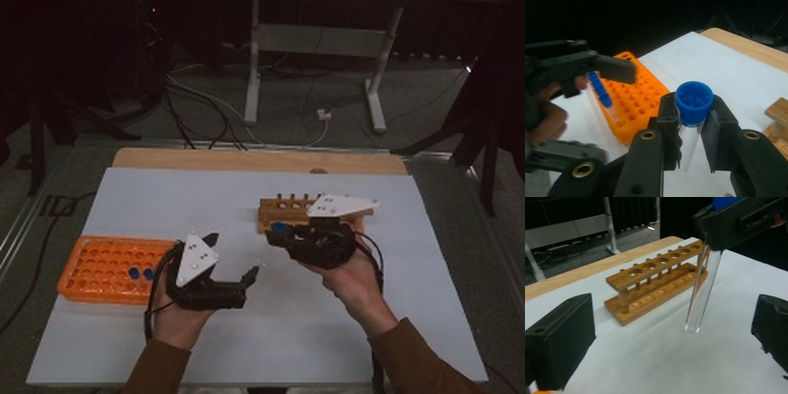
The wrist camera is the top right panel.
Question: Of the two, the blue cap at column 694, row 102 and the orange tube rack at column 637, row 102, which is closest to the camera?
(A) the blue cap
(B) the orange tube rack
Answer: A

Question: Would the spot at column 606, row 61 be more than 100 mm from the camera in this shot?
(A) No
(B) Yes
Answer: B

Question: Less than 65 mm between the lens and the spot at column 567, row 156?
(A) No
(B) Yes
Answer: A

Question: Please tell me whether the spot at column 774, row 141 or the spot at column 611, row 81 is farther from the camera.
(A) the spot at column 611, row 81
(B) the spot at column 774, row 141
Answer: A

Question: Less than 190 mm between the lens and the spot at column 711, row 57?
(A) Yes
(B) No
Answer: B

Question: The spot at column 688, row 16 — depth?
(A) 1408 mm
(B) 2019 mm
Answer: A

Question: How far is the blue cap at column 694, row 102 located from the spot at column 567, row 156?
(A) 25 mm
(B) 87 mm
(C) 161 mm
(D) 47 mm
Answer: B

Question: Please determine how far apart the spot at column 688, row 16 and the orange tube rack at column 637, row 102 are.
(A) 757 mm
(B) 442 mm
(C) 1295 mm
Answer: C

